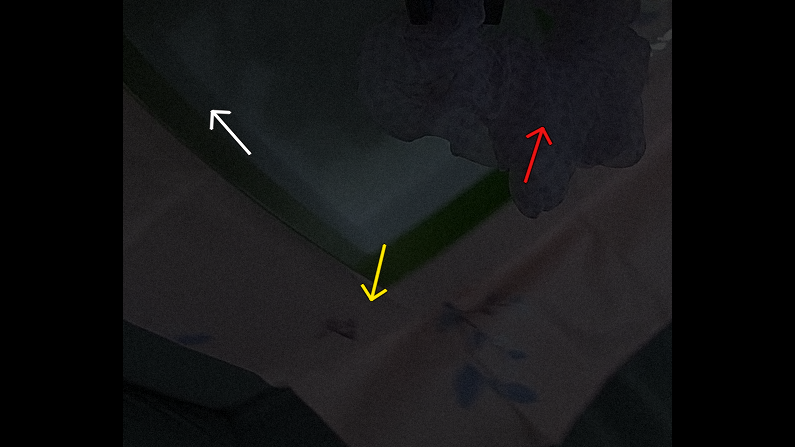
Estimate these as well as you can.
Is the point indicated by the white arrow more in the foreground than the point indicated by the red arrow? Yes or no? No.
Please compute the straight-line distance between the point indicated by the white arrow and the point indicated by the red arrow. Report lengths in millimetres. 199 mm.
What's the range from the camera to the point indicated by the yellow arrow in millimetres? 475 mm.
